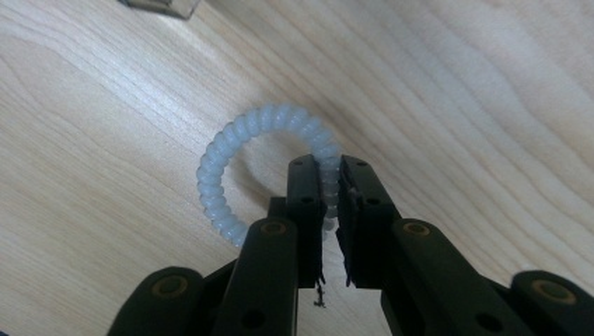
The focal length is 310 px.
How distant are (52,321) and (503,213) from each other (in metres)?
0.22

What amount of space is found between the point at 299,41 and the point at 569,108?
0.381 ft

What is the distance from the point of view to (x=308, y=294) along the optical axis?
0.489 ft

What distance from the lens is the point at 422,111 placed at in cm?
12.6

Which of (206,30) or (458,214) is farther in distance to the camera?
(458,214)

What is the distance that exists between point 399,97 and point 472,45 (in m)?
0.03

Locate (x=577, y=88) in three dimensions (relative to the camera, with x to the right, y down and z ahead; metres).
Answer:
(0.116, -0.032, 0.125)

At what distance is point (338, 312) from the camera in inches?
6.00

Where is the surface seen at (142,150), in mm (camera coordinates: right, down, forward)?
(-65, -7, 129)

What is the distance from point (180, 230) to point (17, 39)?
0.319 feet

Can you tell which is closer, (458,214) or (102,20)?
(102,20)

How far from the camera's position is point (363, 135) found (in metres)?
0.13

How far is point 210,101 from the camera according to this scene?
124 mm

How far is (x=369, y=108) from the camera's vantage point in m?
0.12

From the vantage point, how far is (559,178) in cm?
13.5

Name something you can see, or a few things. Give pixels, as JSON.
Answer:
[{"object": "pale blue spiral hair tie", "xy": [231, 149]}]

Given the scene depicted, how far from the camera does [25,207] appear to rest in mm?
135
